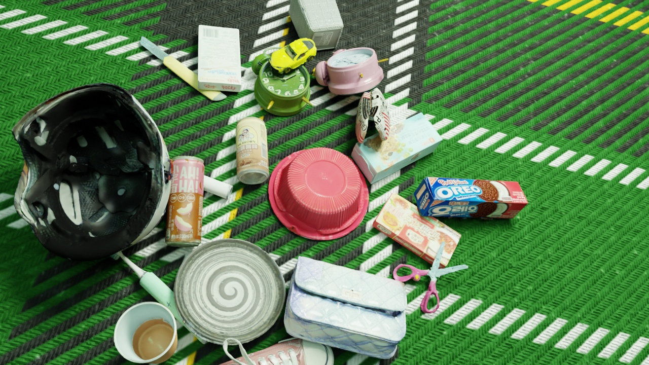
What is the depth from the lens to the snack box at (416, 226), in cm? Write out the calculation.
Opposite edges: (382, 208), (452, 253)
Real size parallel to the image plane ≈ 15.8 cm
Size in pixels = √((452 - 382)² + (253 - 208)²) = 83 px
Focal length ≈ 470 px
Distance from the camera = focal length × real size / size in pixels = 470 × 15.8 / 83 = 89.5 cm
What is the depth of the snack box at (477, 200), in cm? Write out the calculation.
Opposite edges: (413, 195), (527, 200)
Real size parallel to the image plane ≈ 21.8 cm
Size in pixels = √((527 - 413)² + (200 - 195)²) = 114 px
Distance from the camera = focal length × real size / size in pixels = 470 × 21.8 / 114 = 89.9 cm
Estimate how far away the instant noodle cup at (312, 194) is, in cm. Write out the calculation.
Opposite edges: (268, 193), (369, 193)
Real size parallel to the image plane ≈ 18.5 cm
Size in pixels = 369 - 268 = 101 px
Distance from the camera = focal length × real size / size in pixels = 470 × 18.5 / 101 = 86.1 cm
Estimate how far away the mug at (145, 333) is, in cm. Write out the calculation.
Opposite edges: (113, 333), (177, 333)
Real size parallel to the image plane ≈ 9.1 cm
Size in pixels = 177 - 113 = 64 px
Distance from the camera = focal length × real size / size in pixels = 470 × 9.1 / 64 = 66.8 cm
